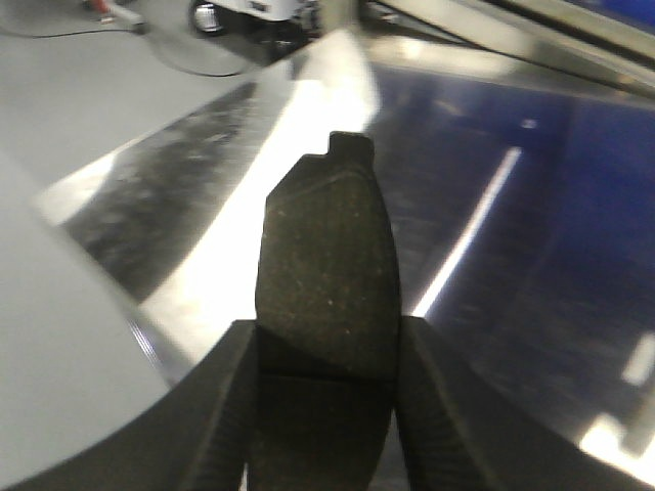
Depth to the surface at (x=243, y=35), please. 235.1 cm.
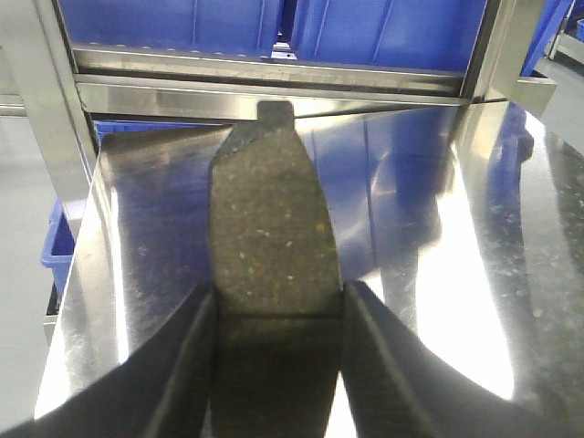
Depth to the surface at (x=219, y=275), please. 11.1 cm.
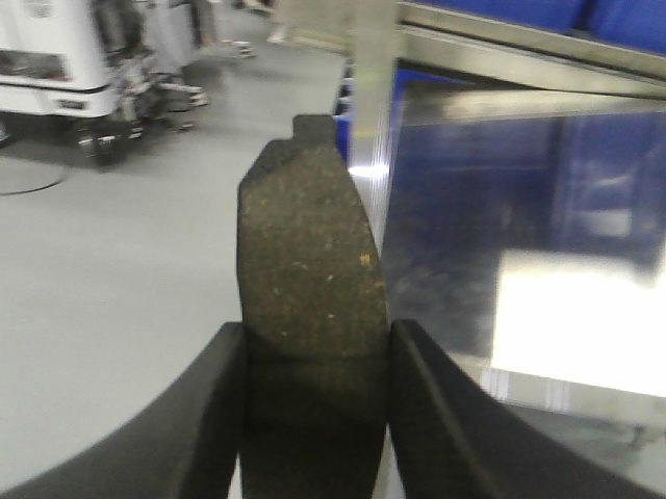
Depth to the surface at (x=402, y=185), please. 56.0 cm.
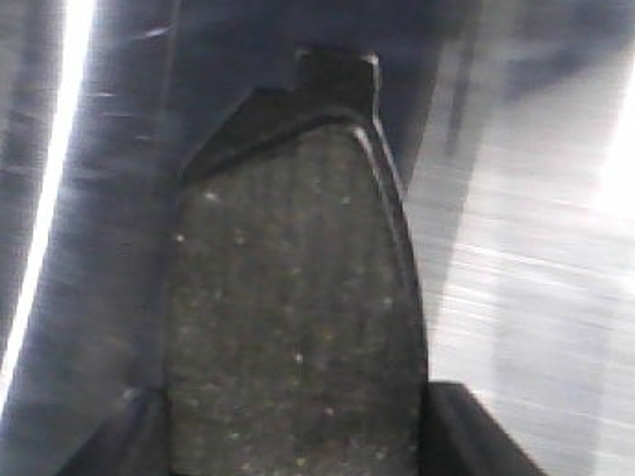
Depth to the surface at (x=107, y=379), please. 21.1 cm.
